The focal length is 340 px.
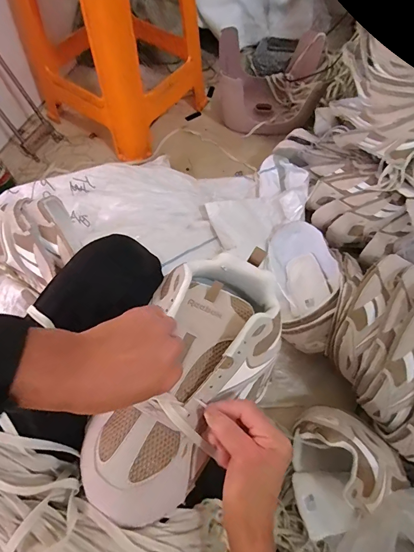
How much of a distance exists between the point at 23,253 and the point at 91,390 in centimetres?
42.7

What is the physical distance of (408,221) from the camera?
2.358ft

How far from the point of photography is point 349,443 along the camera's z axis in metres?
0.531

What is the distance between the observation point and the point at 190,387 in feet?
1.039

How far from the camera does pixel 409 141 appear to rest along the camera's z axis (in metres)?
0.636

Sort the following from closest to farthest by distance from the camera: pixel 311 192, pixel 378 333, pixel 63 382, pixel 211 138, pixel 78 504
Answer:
pixel 63 382 → pixel 78 504 → pixel 378 333 → pixel 311 192 → pixel 211 138

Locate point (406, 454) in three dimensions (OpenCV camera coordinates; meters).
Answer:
(0.306, 0.274, 0.517)

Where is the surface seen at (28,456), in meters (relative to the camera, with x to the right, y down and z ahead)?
(-0.160, 0.162, 0.302)

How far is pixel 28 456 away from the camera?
302 mm

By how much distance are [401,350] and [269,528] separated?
36.8cm

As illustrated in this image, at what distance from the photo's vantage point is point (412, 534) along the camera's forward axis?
0.426m

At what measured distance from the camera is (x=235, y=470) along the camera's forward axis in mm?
268

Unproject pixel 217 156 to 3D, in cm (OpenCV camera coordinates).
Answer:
(3.3, -36.1, 101.4)

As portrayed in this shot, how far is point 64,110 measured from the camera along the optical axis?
1.030 m

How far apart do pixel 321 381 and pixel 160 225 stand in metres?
0.487

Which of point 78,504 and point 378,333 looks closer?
point 78,504

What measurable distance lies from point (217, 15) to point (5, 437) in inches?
53.85

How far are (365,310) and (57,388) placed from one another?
1.701ft

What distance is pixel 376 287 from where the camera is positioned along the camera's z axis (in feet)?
1.952

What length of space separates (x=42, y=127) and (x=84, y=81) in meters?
0.330

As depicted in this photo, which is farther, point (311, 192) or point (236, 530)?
point (311, 192)

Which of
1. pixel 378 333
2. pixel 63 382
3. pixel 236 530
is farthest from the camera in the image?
pixel 378 333

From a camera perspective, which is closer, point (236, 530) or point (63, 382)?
point (63, 382)
